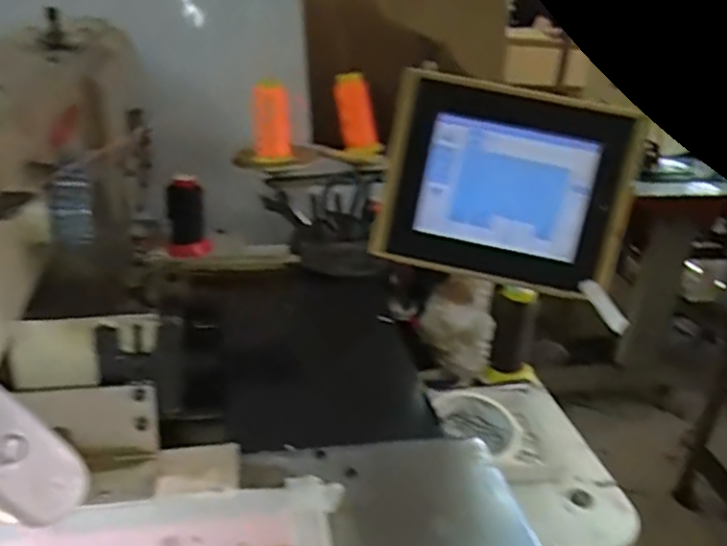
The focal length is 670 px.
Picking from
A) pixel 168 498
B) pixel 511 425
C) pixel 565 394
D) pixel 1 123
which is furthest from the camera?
pixel 565 394

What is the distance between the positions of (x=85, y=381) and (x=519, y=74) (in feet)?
5.691

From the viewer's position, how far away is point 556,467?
64.9 centimetres

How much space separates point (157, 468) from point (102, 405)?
2.52 inches

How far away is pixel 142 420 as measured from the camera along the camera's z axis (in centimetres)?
46.3

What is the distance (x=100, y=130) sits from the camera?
0.716 m

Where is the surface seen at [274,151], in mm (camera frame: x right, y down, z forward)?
(-130, -177, 969)

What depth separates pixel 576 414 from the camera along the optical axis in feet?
6.223

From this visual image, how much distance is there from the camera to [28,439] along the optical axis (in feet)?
0.829

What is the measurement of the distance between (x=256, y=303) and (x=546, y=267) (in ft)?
1.113

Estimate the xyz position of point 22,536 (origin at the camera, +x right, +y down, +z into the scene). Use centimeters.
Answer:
(-21.3, 16.4, 41.5)

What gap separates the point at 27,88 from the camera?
518 mm

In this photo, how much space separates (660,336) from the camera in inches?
72.46

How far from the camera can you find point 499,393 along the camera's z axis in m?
0.735

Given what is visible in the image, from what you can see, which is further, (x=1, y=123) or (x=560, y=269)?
(x=560, y=269)

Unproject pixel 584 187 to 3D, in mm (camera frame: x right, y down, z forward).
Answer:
(158, -61, 476)

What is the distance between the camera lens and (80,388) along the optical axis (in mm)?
447

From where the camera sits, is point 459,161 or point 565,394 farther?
point 565,394

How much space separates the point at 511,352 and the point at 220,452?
0.420 m

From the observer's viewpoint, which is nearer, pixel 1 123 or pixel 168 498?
pixel 1 123

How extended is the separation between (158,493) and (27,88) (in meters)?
0.324

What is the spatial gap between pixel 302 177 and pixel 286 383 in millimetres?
380

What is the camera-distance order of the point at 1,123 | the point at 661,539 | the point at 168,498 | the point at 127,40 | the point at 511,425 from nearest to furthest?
the point at 1,123, the point at 168,498, the point at 511,425, the point at 127,40, the point at 661,539
